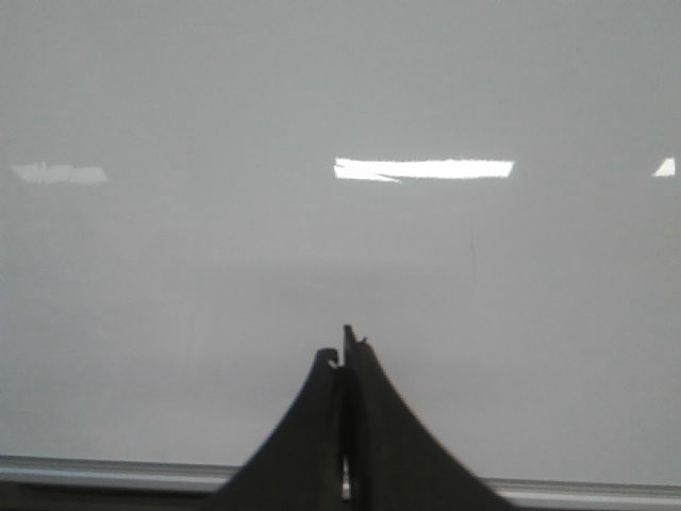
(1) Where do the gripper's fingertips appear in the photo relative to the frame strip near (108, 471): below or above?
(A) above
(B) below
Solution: (A) above
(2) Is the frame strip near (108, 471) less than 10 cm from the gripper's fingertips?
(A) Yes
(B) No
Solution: (B) No
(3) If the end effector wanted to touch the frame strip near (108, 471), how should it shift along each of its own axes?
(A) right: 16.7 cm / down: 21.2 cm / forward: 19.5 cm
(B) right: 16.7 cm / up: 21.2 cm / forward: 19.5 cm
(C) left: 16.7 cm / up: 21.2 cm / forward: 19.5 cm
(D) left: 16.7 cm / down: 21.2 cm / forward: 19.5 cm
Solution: (D) left: 16.7 cm / down: 21.2 cm / forward: 19.5 cm
